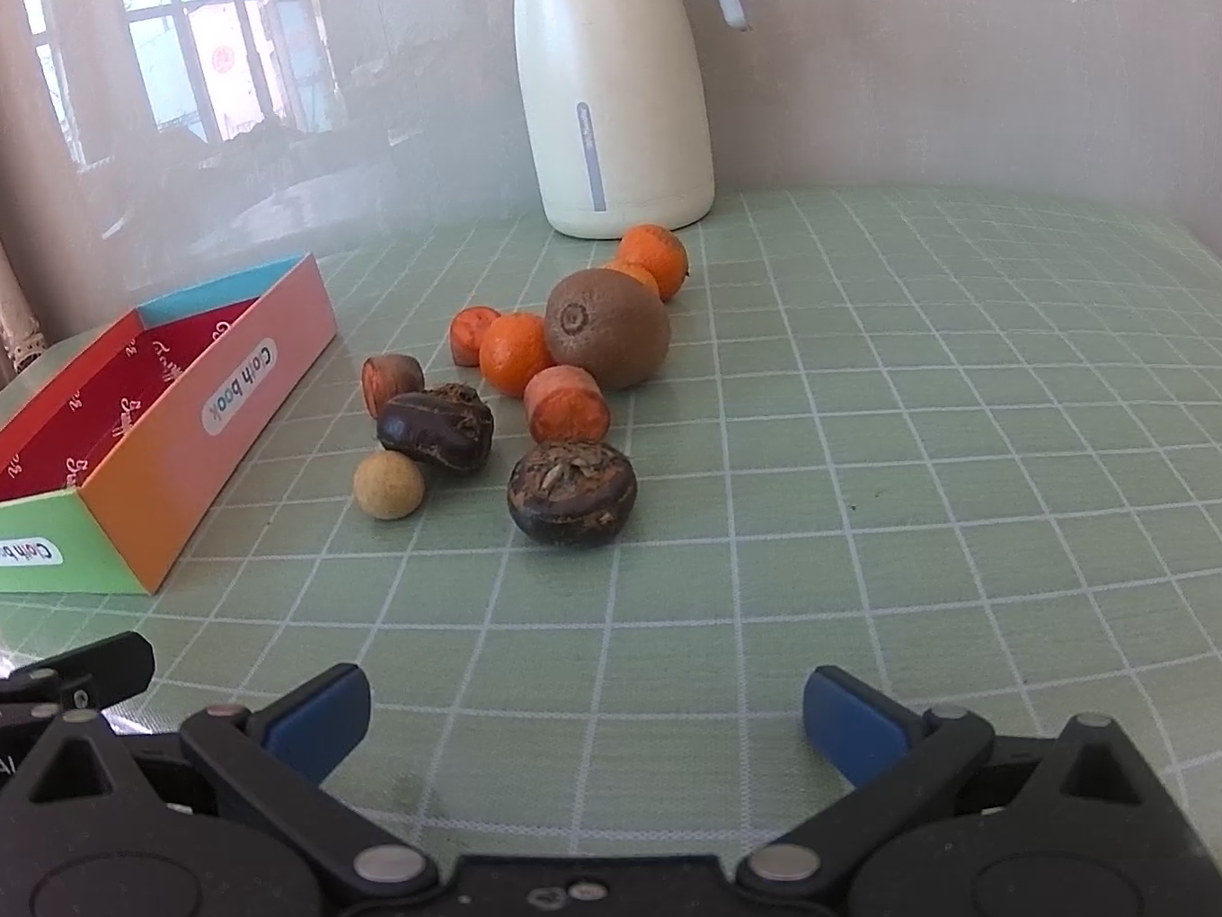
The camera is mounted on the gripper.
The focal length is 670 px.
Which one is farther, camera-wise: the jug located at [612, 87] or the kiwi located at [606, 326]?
I think the jug.

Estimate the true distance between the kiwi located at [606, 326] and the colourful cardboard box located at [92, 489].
My estimate is 20.8 centimeters.

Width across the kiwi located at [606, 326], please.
Best guess: 5.3 centimeters.

